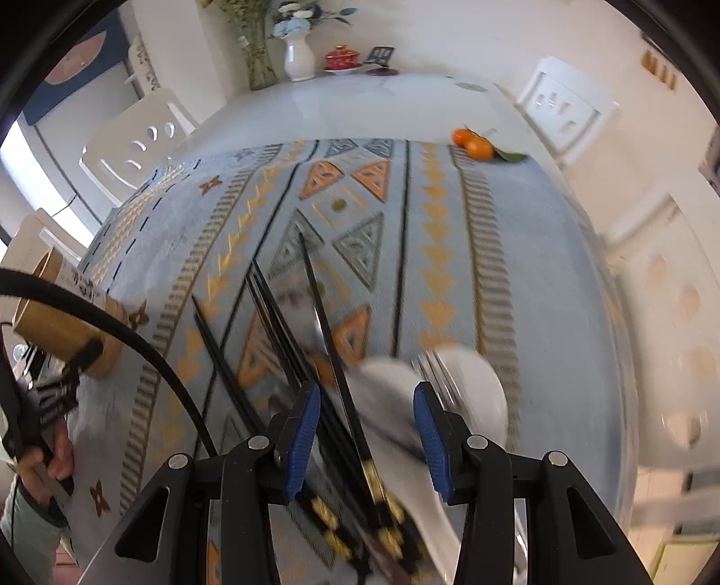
Estimate the distance between the camera and point 291,368.
Roughly 0.189 meters.
what depth is the white spoon at 386,396 at
If it isn't there, say "null".
Roughly 0.164 meters.
Point to a blue-grey patterned mat, then give the depth in m. If it isn't there, say "null".
405,226, 0.240 meters
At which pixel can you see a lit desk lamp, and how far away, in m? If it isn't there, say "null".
null
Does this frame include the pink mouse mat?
No.
Does the gap between the lens and point 177,204 exceed 0.1 meters?
Yes.
